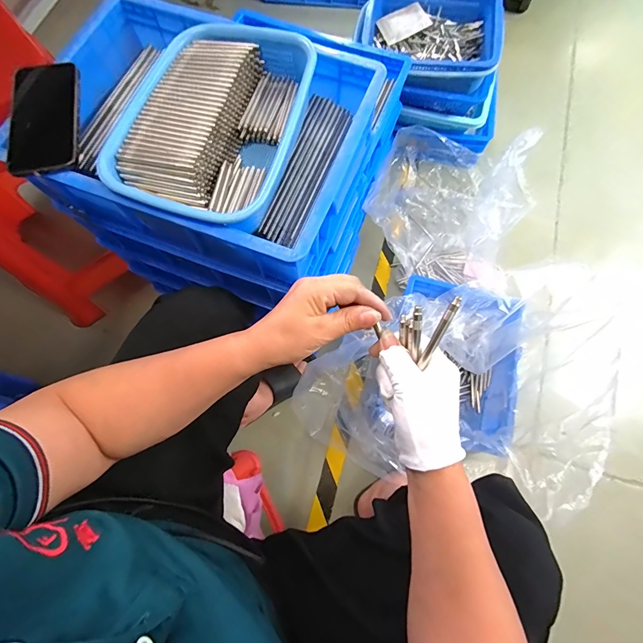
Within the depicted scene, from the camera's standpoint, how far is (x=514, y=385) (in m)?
0.686

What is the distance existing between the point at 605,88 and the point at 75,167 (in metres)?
1.488

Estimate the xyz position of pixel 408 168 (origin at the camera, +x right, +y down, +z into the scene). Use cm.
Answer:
(23.0, -40.6, 93.2)

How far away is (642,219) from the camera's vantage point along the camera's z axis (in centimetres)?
98.3

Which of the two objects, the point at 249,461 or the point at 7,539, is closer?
the point at 7,539

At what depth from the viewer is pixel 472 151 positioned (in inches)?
37.51

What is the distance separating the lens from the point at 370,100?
1.442 ft

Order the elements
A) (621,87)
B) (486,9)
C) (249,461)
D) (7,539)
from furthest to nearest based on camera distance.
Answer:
(621,87), (486,9), (249,461), (7,539)

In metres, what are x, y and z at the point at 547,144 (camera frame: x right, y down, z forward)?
(0.649, -0.507, 1.013)

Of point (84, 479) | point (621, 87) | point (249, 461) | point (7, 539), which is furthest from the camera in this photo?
point (621, 87)

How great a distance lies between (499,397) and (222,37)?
0.798m

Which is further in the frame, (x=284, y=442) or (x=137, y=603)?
(x=284, y=442)

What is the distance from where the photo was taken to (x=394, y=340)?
1.052 ft

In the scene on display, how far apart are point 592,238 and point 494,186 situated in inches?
17.60

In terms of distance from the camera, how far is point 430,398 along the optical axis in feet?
0.995

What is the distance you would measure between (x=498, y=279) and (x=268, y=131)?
0.627 metres

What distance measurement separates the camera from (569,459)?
590 mm

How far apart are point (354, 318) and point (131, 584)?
240 millimetres

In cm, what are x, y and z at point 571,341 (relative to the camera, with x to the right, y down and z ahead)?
(45.8, 3.7, 64.6)

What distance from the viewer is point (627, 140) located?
1.045m

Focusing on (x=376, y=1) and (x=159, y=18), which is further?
(x=376, y=1)

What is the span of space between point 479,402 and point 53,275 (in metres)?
0.961

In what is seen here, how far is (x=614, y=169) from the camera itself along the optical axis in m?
1.023
